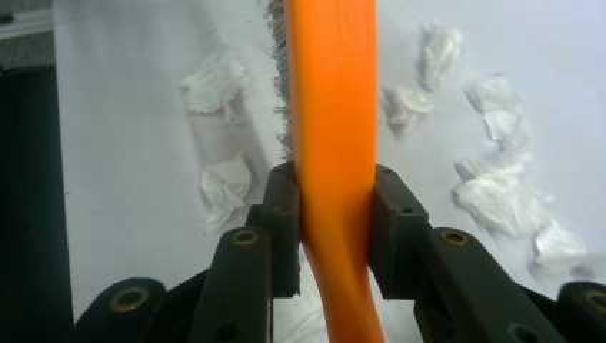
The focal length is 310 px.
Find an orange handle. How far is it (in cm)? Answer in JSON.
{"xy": [330, 26], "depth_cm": 7.7}
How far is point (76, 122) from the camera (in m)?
0.215
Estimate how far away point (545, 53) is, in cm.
27.4
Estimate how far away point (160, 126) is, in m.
0.219
